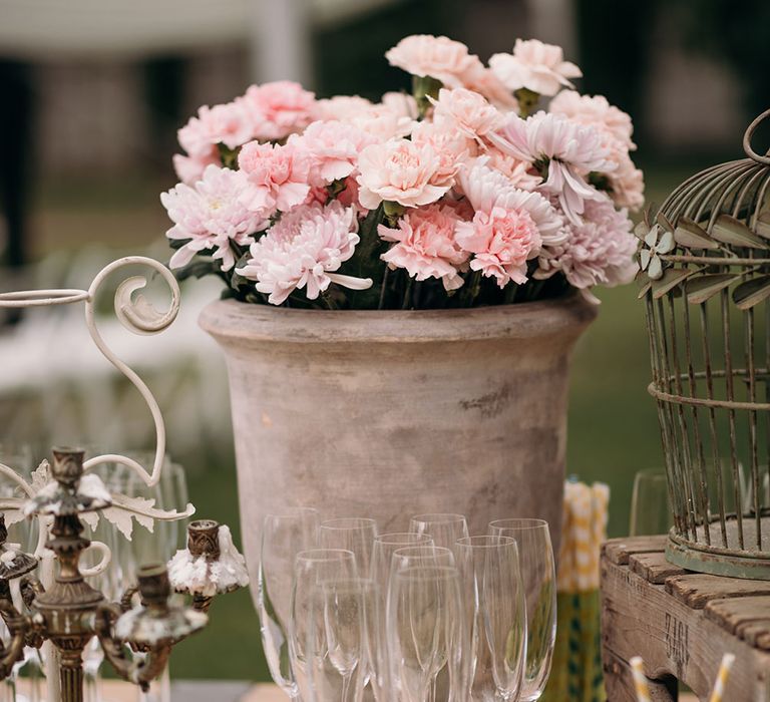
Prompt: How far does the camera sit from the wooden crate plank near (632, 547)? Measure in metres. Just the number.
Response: 1.48

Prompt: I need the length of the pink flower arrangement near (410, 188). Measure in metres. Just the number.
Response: 0.37

